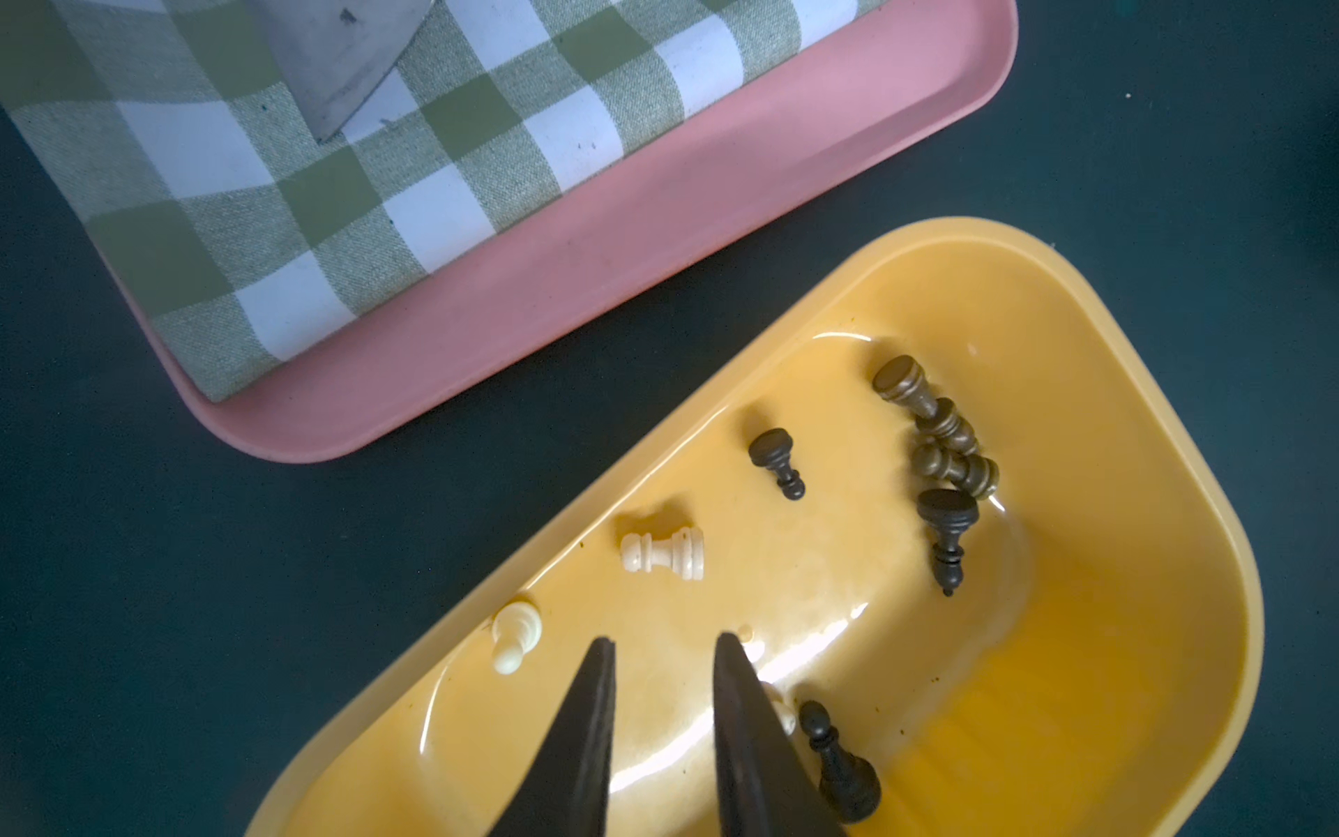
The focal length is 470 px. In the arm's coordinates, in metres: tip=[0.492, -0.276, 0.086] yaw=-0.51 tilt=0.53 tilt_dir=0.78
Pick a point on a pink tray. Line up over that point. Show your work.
Pink tray: at (651, 238)
Going straight down, the gripper lands at: (633, 575)
Error right in the image ≈ 0.005 m
Error up in the image ≈ 0.105 m
Image right, in the arm's axes = (cos(yaw), sin(yaw)) = (cos(-0.51), sin(-0.51)) = (0.873, -0.488)
Image up, in the arm's axes = (-sin(yaw), cos(yaw)) = (0.488, 0.873)
Move = error right × image right + error up × image up = 0.005 × (0.873, -0.488) + 0.105 × (0.488, 0.873) = (0.056, 0.089) m
Goal = tip + move = (0.492, -0.276) + (0.056, 0.089) = (0.548, -0.187) m
Distance to move = √(0.056² + 0.089²) = 0.105 m
Already lined up (within 0.02 m)? 0.105 ≥ 0.02, so no
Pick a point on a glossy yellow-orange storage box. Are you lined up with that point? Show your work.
Glossy yellow-orange storage box: at (1131, 405)
Going straight down, the gripper lands at: (633, 575)
Error right in the image ≈ 0.127 m
Error up in the image ≈ 0.051 m
Image right, in the arm's axes = (cos(yaw), sin(yaw)) = (cos(-0.51), sin(-0.51)) = (0.873, -0.488)
Image up, in the arm's axes = (-sin(yaw), cos(yaw)) = (0.488, 0.873)
Move = error right × image right + error up × image up = 0.127 × (0.873, -0.488) + 0.051 × (0.488, 0.873) = (0.136, -0.017) m
Goal = tip + move = (0.492, -0.276) + (0.136, -0.017) = (0.628, -0.293) m
Distance to move = √(0.136² + (-0.017)²) = 0.137 m
Lined up (within 0.02 m)? 0.137 ≥ 0.02, so no
